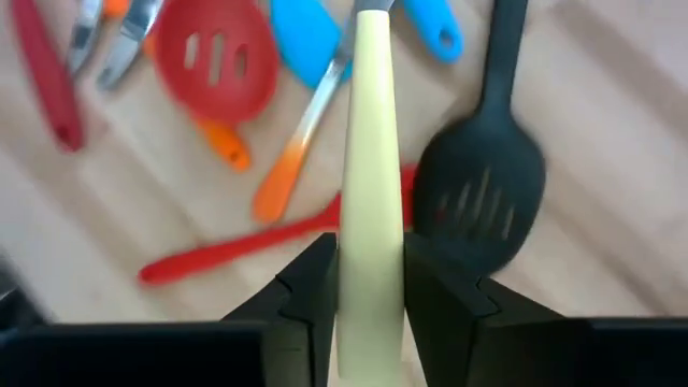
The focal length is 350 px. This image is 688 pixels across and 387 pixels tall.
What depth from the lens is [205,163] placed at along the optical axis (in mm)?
252

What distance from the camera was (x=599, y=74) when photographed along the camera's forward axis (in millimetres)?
205

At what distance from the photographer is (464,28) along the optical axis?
0.216m

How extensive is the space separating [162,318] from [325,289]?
24.6cm

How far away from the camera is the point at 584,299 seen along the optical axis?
0.214m

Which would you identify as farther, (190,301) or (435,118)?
(190,301)

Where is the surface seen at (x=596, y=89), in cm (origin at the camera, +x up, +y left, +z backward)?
(6.2, -15.0, -20.6)

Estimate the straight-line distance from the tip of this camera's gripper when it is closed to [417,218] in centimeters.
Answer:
11.4

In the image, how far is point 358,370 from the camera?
0.100 metres

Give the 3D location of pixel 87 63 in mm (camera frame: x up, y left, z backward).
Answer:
(95, 187, -255)

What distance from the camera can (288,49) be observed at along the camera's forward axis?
230 millimetres

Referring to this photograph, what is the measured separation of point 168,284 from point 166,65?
159 mm

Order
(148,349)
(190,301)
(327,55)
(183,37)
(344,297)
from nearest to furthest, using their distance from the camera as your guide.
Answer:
(148,349)
(344,297)
(183,37)
(327,55)
(190,301)

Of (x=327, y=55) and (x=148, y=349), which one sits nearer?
(x=148, y=349)

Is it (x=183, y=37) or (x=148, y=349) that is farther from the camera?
(x=183, y=37)

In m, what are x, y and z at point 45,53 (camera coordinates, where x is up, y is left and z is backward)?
(0.097, 0.206, -0.241)

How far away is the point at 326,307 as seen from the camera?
7.7 centimetres

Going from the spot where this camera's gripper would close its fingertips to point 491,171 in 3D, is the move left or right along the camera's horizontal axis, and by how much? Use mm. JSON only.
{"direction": "right", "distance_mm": 74}

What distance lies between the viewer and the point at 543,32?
208 millimetres

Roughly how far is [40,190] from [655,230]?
42.2cm

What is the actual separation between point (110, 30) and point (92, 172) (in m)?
0.105

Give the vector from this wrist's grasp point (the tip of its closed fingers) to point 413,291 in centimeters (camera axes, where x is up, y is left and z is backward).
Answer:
(-0.7, -0.8, 1.7)

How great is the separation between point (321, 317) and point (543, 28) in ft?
0.733

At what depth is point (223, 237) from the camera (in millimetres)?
253

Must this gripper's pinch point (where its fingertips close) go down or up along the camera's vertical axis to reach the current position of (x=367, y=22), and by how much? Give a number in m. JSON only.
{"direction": "up", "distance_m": 0.072}

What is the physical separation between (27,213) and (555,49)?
388mm

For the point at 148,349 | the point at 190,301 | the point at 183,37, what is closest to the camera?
the point at 148,349
